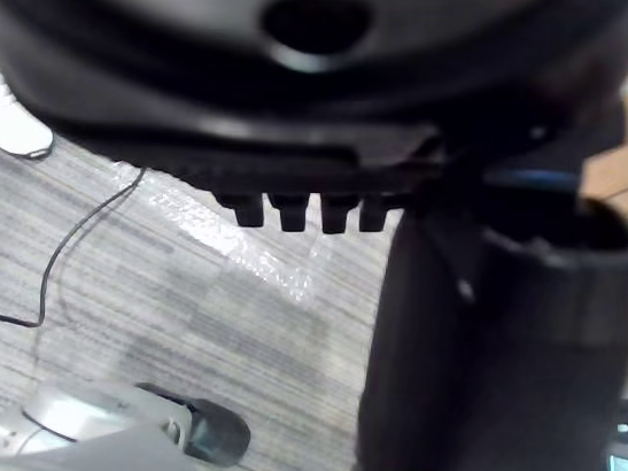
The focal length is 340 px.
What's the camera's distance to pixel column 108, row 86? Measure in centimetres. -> About 4.8 cm.
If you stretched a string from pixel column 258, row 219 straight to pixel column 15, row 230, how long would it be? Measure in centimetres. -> About 57.6 cm.
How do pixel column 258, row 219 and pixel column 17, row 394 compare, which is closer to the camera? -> Pixel column 258, row 219.
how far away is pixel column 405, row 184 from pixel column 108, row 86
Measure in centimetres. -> About 5.2 cm.
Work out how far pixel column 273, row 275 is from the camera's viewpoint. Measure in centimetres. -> About 64.6 cm.
